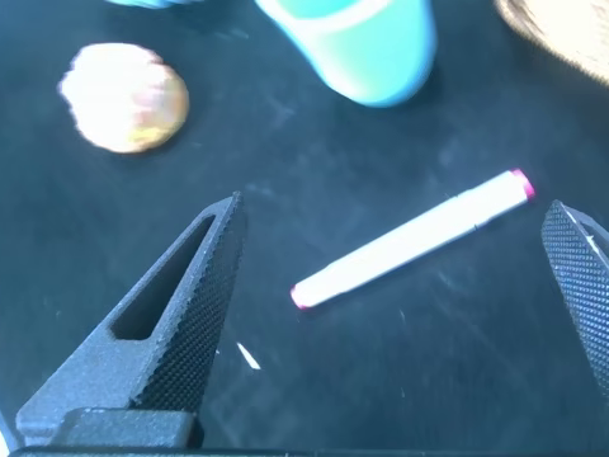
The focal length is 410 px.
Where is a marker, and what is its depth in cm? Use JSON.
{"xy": [456, 217], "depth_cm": 23.8}
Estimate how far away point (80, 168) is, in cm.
34.9
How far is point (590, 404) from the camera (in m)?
0.211
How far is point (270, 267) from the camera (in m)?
0.278
